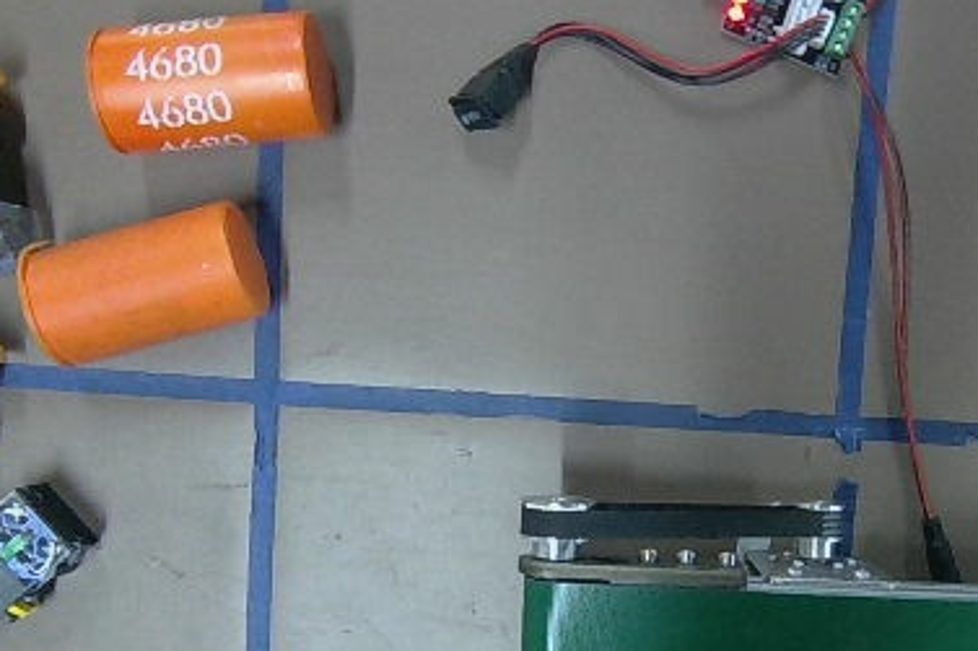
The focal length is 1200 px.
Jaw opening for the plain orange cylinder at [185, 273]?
~4.5 cm
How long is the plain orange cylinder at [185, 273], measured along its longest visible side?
~9.0 cm
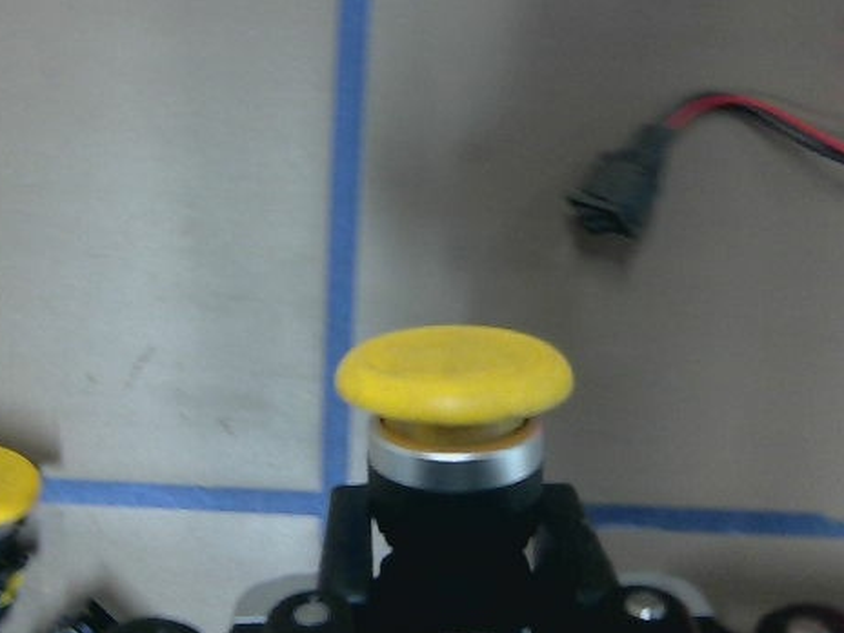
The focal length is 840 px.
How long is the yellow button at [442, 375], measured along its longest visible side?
~4.0 cm
